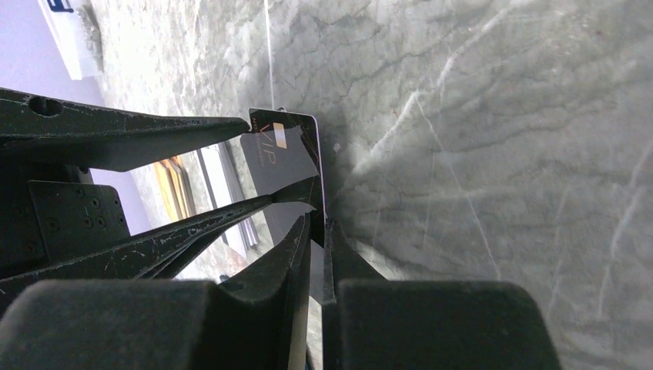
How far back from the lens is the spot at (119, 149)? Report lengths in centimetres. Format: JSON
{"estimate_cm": 14.5}

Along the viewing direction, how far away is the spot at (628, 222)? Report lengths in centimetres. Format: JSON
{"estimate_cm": 7.1}

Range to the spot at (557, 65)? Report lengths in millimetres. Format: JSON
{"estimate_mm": 72}

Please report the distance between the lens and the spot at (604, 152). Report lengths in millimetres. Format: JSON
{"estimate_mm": 70}

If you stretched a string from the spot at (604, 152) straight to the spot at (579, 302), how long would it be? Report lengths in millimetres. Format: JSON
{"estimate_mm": 40}

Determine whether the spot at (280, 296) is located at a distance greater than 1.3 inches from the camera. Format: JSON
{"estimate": true}

